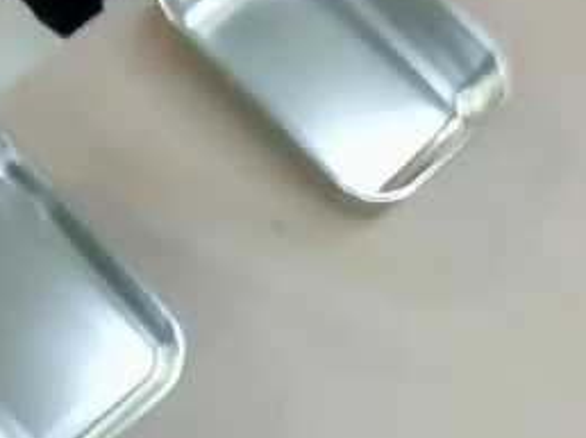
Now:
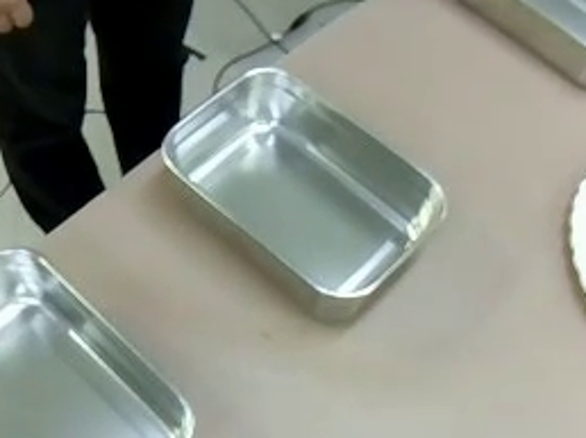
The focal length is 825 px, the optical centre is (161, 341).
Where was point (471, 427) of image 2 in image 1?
[507, 352]
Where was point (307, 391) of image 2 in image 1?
[322, 295]
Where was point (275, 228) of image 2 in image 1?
[296, 84]
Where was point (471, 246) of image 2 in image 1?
[528, 126]
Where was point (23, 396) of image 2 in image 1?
out of view
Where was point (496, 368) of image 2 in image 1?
[542, 282]
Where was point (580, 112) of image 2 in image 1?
out of view
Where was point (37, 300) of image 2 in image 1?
out of view
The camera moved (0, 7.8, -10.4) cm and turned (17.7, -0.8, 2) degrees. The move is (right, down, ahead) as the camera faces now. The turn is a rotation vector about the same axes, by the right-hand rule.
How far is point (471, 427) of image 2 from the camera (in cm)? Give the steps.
Match in image 1: (507, 352)
Lens distortion: too large to triangulate
Depth ≈ 53.2 cm
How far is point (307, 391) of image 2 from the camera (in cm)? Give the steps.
Match in image 1: (322, 295)
Lens distortion: small
Without the rotation = (322, 295) rotated by (-17.7, 0.8, -2) degrees = (342, 549)
Disparity in y = 549 - 391 = 158 px
Pixels from centre = 549 - 341 = 208 px
Depth = (focal length * move down - pixels from centre * move ahead) / disparity = (825 * 7.8 - 208 * (-10.4)) / 158 = (6435 - (-2163.2)) / 158 = 8598.2 / 158 = 54.4 cm
